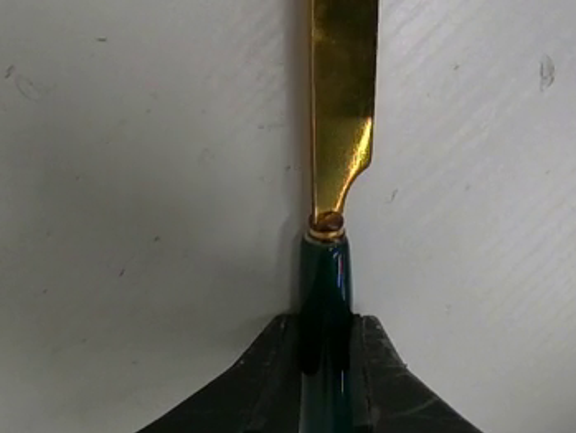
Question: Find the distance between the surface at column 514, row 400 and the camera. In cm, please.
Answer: 18.4 centimetres

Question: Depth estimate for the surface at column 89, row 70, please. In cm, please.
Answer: 11.3 centimetres

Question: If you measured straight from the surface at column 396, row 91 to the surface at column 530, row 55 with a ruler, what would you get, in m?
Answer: 0.030 metres

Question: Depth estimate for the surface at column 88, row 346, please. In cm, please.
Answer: 13.8 centimetres

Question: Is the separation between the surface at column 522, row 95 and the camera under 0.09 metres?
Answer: no

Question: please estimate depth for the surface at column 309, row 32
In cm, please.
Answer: 11.9 centimetres

